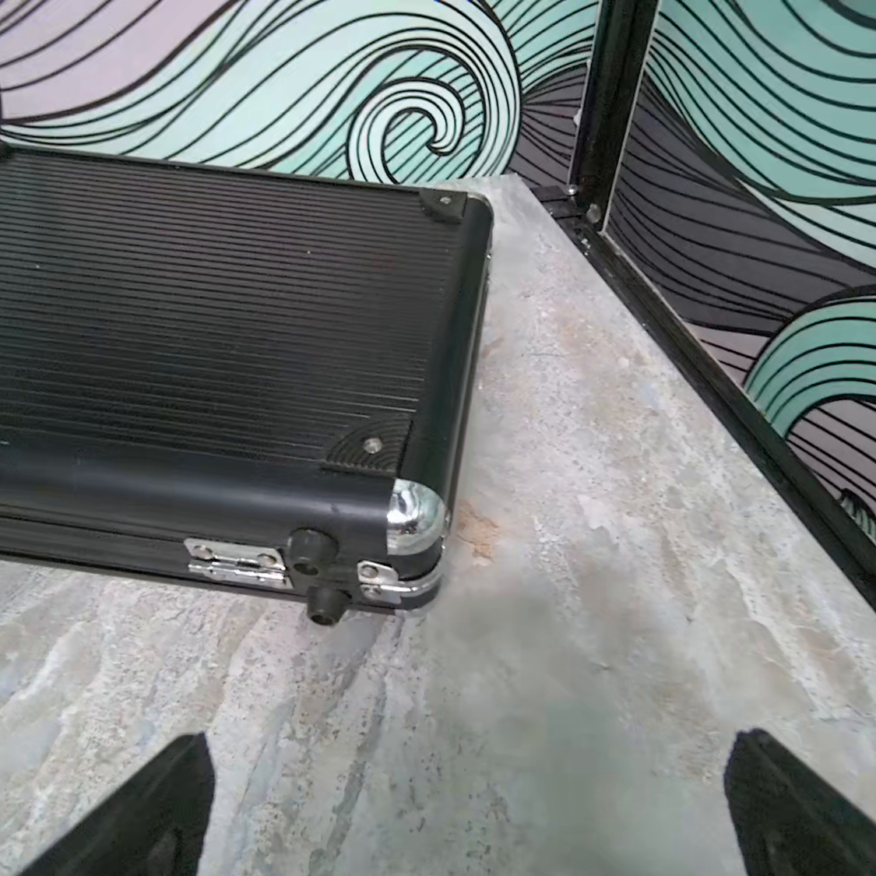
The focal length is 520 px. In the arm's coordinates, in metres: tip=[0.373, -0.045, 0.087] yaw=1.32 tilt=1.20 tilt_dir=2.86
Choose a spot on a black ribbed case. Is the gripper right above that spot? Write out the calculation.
Black ribbed case: at (62, 340)
Where the gripper would land: (442, 843)
Offset right in the image ≈ -0.149 m
Offset up in the image ≈ 0.133 m
Image right, in the arm's axes = (cos(yaw), sin(yaw)) = (cos(1.32), sin(1.32)) = (0.248, 0.969)
Image up, in the arm's axes = (-sin(yaw), cos(yaw)) = (-0.969, 0.248)
Move = offset right × image right + offset up × image up = -0.149 × (0.248, 0.969) + 0.133 × (-0.969, 0.248) = (-0.166, -0.111) m
Target = tip + move = (0.373, -0.045) + (-0.166, -0.111) = (0.207, -0.156) m
Distance to move = √((-0.166)² + (-0.111)²) = 0.200 m
Lined up (within 0.02 m)? 0.200 ≥ 0.02, so no
